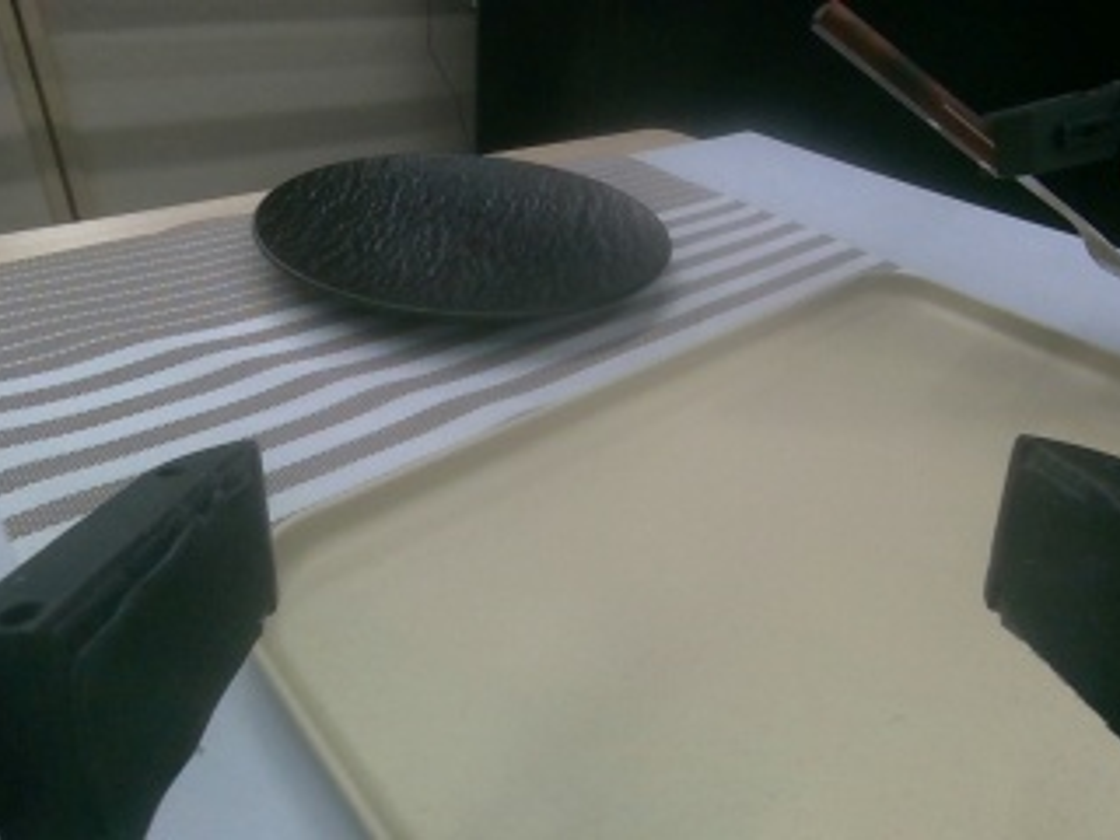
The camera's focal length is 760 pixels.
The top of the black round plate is 0.022 m above the table.
